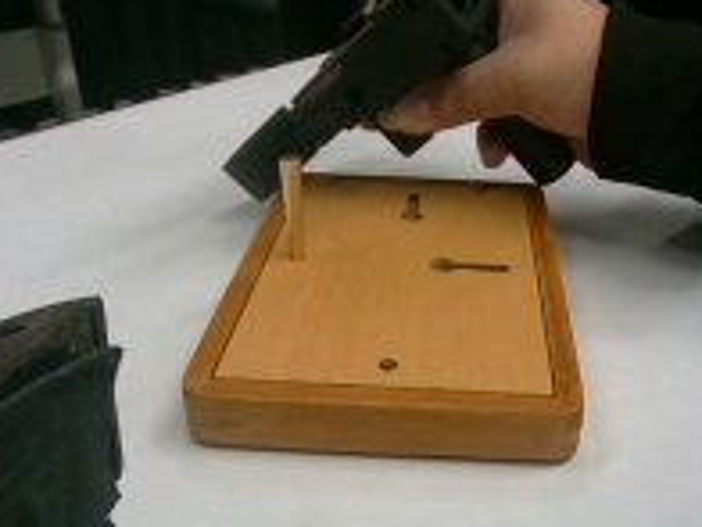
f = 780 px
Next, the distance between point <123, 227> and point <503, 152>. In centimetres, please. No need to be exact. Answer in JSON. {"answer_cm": 18}
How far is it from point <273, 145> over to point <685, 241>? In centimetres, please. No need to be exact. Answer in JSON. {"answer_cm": 19}
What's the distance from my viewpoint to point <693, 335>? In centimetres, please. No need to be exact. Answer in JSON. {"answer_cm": 29}
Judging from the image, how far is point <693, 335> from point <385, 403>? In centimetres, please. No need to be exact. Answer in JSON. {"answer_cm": 14}
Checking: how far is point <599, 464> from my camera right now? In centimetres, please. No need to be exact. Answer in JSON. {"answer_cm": 23}
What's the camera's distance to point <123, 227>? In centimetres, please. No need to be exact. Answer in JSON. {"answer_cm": 38}
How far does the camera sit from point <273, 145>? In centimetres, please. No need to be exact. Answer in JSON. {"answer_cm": 35}
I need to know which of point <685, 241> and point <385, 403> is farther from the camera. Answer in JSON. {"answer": "point <685, 241>"}
